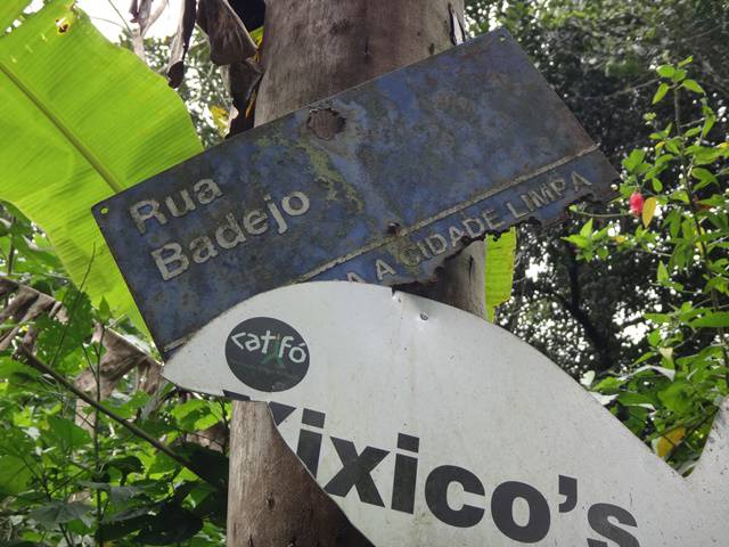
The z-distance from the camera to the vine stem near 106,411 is 156.4 cm.
